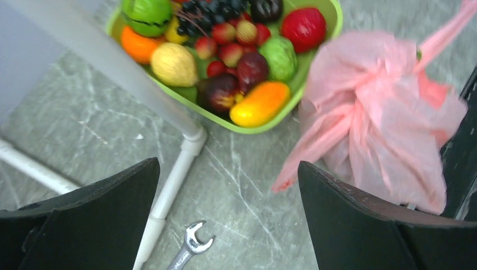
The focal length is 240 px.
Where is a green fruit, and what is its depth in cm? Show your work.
Pixel: (146, 13)
Opposite edges: (124, 18), (171, 18)
Apparent size = 171 - 124 = 47 px
True size ≈ 7.2 cm
Depth = focal length · true size / apparent size = 240 · 7.2 / 47 = 36.8 cm
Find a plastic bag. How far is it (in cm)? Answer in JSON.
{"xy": [381, 116], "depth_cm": 26.8}
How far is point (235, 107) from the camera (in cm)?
36.6
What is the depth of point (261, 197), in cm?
40.4
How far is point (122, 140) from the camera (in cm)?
45.4
